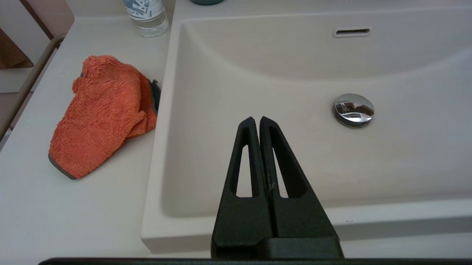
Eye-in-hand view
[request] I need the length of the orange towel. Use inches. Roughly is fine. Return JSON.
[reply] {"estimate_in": 6}
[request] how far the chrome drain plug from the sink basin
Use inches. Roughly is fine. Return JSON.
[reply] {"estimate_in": 7}
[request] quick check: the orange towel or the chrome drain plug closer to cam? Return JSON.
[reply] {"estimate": "orange towel"}
